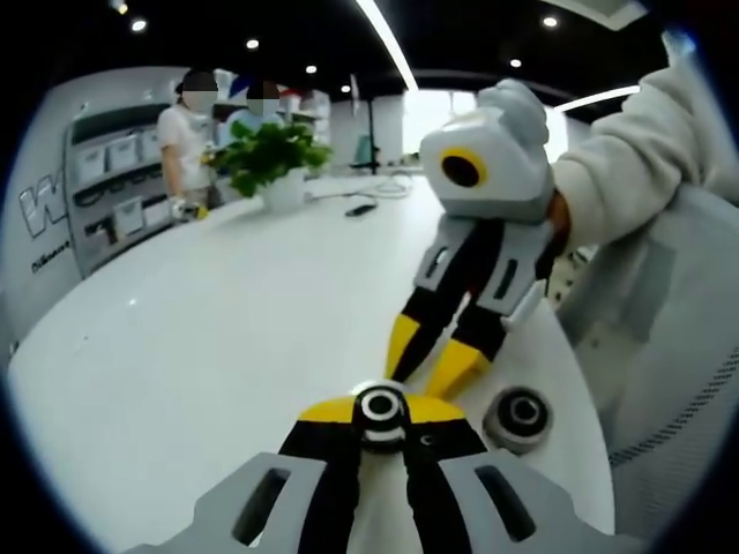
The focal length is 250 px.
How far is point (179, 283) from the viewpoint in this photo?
0.300m

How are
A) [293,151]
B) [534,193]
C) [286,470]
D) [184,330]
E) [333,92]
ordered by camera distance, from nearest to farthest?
[286,470] → [534,193] → [184,330] → [293,151] → [333,92]

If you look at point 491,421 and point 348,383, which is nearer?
point 491,421

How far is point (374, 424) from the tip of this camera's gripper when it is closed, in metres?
0.014

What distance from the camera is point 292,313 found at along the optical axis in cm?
23.1

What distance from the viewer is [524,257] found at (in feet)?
0.401

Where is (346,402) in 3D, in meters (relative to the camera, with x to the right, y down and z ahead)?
(-0.013, 0.053, 0.100)

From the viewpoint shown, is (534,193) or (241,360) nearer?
(534,193)

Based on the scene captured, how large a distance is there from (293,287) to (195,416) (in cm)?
18.2

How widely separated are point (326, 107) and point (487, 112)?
5.187 m

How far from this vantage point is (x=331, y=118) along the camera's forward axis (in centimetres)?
453.3

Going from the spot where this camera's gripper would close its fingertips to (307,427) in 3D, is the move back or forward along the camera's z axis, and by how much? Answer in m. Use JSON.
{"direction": "back", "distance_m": 0.039}

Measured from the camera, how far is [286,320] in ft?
0.724

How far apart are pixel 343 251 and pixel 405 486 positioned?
1.066 feet

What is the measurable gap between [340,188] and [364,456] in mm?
1114

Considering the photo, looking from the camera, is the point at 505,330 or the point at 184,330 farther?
the point at 184,330

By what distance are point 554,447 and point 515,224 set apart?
0.472 feet

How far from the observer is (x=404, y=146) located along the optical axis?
4.623 m

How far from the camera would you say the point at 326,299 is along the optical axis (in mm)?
252

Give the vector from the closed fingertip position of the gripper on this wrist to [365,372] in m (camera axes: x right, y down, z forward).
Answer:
(-0.011, 0.004, 0.050)

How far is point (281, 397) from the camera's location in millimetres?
144

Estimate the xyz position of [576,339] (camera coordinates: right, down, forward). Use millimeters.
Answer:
(201, 57, 181)

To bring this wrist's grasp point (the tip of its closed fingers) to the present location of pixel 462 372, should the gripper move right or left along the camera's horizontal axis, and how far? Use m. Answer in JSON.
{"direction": "right", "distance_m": 0.041}

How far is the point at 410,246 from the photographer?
377 mm

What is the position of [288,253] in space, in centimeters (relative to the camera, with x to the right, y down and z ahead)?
(-14.2, -4.9, 37.6)

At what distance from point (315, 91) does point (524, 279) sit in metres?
5.033

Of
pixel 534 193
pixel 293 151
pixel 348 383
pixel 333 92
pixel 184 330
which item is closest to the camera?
pixel 534 193
